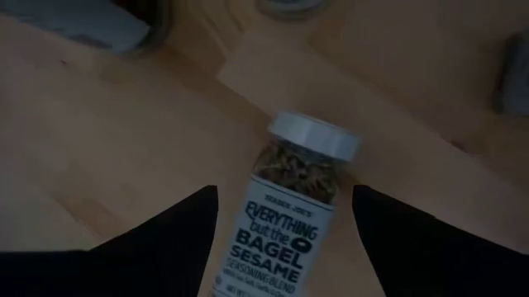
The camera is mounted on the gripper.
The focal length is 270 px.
Input: What translation vector, in inches, points from the camera to the white-lidded spice jar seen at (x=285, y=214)? Axes: x right, y up, z backward.
Output: 0.4, -1.2, -4.9
Input: With the camera at the origin and axes x right, y up, z backward, what are the coordinates of the lid in inches?
Output: 0.8, 0.3, -4.6
